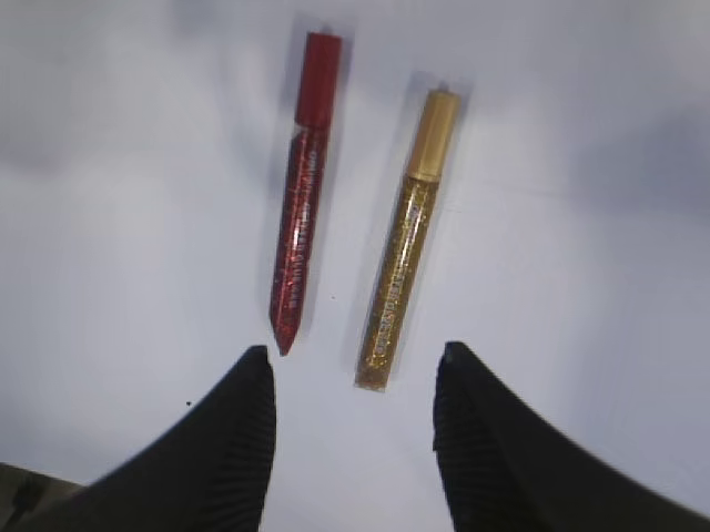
Question: How far is the fingertip position from the red pen at (x=301, y=258)?
A. 184 mm
B. 103 mm
Answer: B. 103 mm

Question: How far is the fingertip position from the gold pen at (x=407, y=243)?
A. 53 mm
B. 16 mm
C. 96 mm
D. 29 mm
Answer: C. 96 mm

